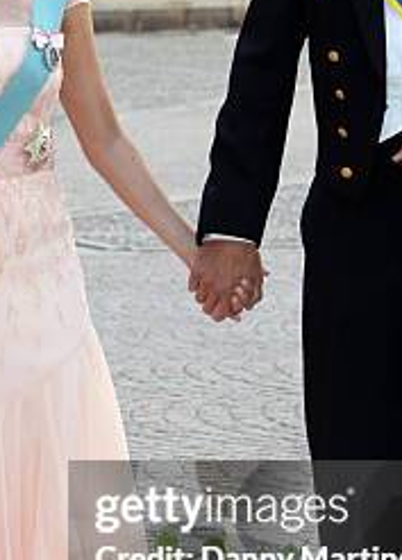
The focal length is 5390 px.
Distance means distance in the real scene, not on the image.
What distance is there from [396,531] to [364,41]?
143 cm

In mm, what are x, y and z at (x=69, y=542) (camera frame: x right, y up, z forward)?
(-232, -463, 9476)

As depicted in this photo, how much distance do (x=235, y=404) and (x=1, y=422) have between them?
8743 millimetres

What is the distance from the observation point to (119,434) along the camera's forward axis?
384 inches

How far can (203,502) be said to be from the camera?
14795mm

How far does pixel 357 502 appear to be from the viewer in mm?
9900

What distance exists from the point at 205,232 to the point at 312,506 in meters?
4.48

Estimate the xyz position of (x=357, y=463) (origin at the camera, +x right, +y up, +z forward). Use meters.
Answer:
(0.28, -0.33, 9.68)

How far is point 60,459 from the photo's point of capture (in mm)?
9600

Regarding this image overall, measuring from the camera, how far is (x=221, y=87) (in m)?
48.9

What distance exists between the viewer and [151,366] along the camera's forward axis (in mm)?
19978

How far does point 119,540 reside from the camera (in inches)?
379

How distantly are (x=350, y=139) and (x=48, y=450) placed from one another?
0.78 meters

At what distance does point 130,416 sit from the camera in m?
17.9

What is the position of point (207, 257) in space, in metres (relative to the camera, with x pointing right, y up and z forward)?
(0.01, 0.04, 9.87)

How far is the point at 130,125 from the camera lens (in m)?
41.5

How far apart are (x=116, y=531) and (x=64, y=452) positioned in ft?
0.56
